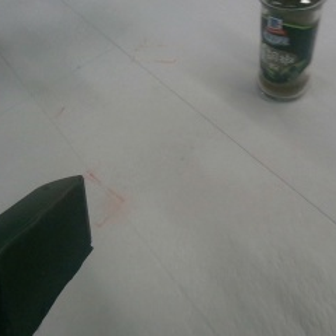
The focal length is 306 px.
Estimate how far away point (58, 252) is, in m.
0.071
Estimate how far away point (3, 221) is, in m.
0.064
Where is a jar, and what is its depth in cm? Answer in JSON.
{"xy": [287, 50], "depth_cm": 19.3}
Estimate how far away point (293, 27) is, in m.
0.180
